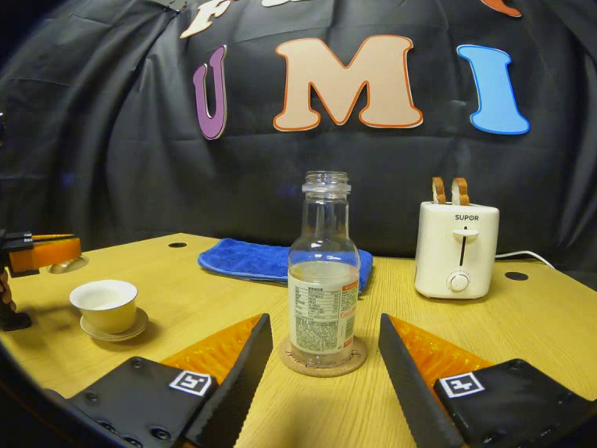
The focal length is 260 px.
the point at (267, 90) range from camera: 51.9 centimetres
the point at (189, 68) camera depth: 61.1 centimetres
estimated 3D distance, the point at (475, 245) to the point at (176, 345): 36.1 centimetres
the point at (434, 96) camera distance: 38.5 centimetres
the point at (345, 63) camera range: 43.5 centimetres
